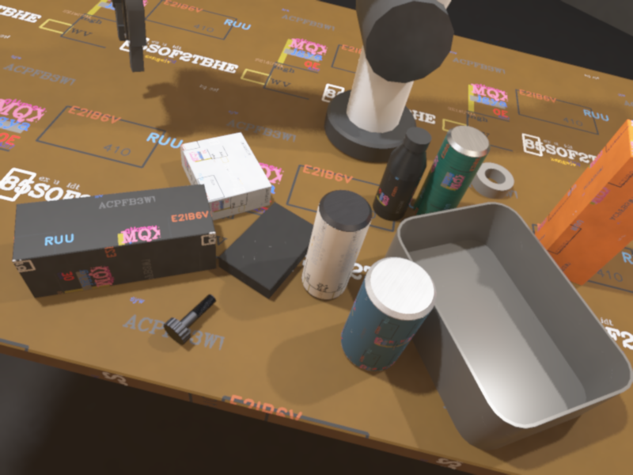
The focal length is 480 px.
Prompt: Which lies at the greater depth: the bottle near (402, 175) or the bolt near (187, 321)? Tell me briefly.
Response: The bottle.

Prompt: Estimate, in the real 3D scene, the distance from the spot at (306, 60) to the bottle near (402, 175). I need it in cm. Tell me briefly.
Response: Around 37.9 cm.

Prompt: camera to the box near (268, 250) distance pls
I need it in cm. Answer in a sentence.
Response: The camera is 55.2 cm from the box near (268, 250).

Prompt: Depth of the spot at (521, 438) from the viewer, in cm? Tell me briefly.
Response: Roughly 47.4 cm.

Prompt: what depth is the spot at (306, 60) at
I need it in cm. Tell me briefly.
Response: Close to 84.2 cm.

